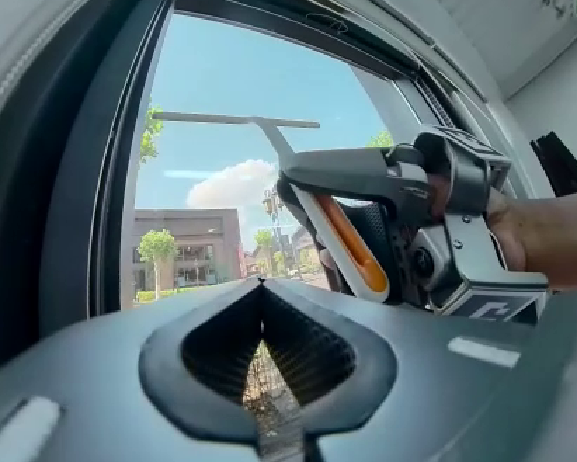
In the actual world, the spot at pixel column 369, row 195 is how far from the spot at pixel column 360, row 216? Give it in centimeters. 2.5 cm.
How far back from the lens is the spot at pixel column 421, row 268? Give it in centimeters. 11.2 cm.
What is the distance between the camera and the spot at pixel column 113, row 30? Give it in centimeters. 9.8 cm.
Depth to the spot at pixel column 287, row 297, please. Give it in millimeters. 96 mm.
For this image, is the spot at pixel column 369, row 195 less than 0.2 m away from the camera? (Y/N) Y.
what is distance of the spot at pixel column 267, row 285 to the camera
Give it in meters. 0.104 m.
